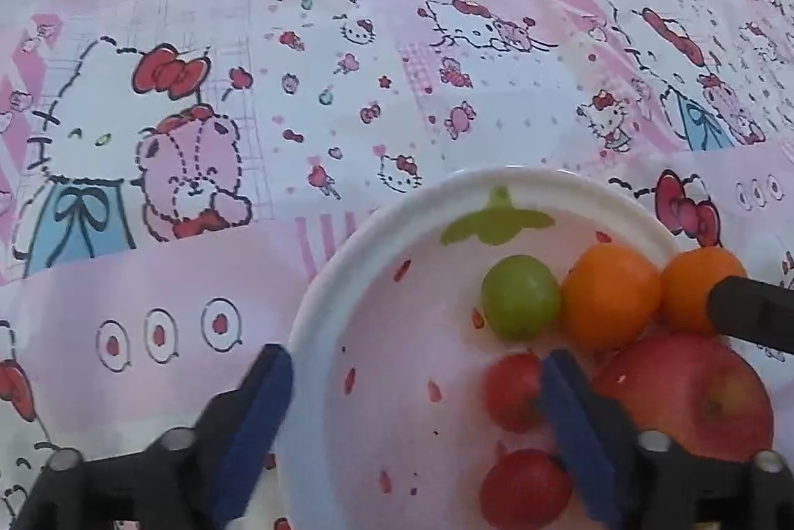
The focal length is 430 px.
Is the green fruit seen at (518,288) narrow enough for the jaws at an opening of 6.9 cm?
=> Yes
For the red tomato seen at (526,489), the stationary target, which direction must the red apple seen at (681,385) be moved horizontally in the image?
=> Left
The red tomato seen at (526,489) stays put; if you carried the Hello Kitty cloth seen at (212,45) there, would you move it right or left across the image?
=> Right
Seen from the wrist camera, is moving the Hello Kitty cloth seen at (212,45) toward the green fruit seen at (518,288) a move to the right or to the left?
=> Right
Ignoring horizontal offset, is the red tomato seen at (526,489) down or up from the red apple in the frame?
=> Down
